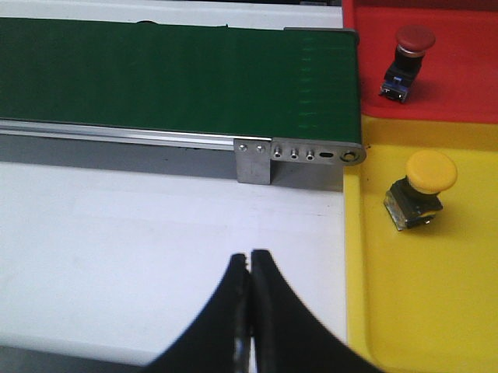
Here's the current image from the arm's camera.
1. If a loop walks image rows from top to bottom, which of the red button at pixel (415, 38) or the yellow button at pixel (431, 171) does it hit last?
the yellow button
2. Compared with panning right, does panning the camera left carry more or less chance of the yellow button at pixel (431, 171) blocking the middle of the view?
less
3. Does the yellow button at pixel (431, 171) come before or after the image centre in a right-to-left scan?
before
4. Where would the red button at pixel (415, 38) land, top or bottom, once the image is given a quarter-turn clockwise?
bottom
